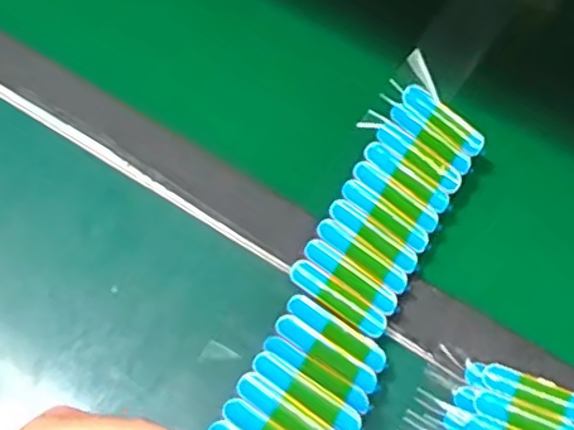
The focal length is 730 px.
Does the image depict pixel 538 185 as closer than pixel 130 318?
No

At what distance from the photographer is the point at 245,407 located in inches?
14.21

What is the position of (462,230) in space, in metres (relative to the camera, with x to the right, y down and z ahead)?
(0.196, 0.016, 0.816)

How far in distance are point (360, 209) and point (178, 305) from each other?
0.402ft

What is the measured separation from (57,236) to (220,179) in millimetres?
112

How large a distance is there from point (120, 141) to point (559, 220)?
51.1cm

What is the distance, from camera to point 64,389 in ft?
1.370

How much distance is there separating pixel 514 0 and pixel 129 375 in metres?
0.602

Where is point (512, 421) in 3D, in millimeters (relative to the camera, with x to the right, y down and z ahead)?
(127, 116, 416)

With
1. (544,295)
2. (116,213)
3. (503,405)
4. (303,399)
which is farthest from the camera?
(544,295)

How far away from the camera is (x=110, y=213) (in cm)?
46.3

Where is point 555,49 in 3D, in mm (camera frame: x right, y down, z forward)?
(296, -182, 795)

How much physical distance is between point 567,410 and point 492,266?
398 millimetres

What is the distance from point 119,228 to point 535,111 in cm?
53.2

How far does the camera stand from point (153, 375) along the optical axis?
0.420 meters

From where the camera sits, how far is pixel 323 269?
1.379 ft

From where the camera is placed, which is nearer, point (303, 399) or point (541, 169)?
point (303, 399)

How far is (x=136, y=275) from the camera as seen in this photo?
447mm

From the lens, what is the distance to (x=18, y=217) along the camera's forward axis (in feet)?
1.512

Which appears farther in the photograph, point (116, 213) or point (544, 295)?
point (544, 295)

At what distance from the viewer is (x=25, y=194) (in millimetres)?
467

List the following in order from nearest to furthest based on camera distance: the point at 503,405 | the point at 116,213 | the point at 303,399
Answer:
the point at 303,399
the point at 503,405
the point at 116,213

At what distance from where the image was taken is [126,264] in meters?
0.449
